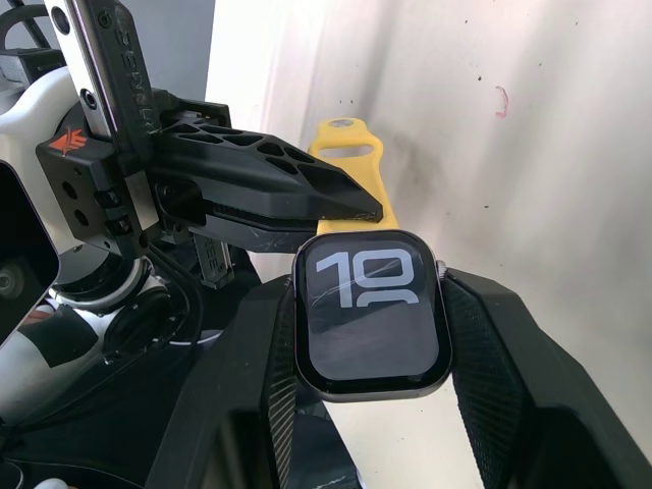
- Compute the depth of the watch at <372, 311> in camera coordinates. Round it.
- About 9 centimeters
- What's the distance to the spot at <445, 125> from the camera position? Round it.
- About 16 centimeters
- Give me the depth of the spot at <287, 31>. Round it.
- About 33 centimeters
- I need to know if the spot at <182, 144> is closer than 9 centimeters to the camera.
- No
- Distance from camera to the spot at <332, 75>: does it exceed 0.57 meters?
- No
